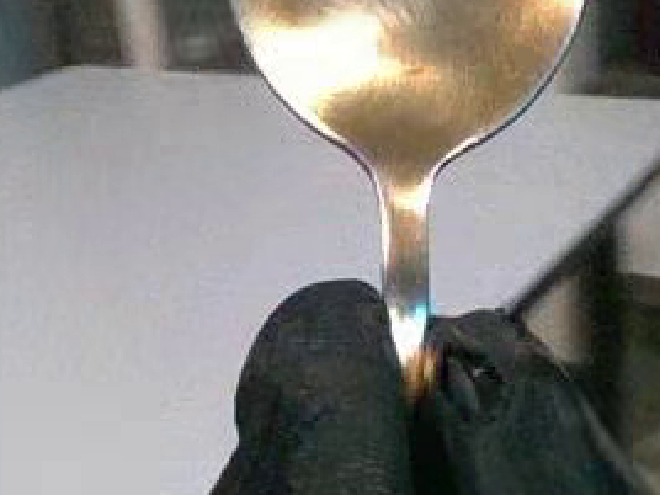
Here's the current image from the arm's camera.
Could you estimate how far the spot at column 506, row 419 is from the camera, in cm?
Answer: 7.3 cm
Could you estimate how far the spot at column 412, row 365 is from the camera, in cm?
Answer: 9.7 cm
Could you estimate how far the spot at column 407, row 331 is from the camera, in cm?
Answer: 10.1 cm
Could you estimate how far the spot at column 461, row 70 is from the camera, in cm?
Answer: 11.1 cm
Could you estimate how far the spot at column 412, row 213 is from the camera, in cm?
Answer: 11.0 cm
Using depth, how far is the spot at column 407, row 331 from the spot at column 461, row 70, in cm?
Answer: 3.0 cm
